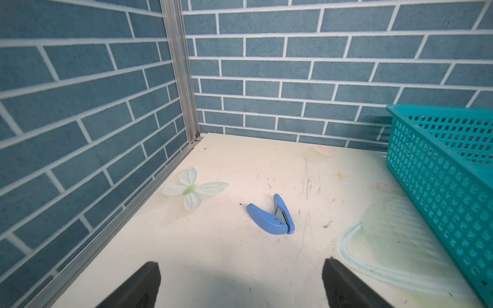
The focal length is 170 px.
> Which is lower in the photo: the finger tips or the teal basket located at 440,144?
The finger tips.
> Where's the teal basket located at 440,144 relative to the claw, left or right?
Right.
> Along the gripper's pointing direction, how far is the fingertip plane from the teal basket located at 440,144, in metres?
Roughly 0.138 metres.
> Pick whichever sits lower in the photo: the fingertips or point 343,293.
Point 343,293.
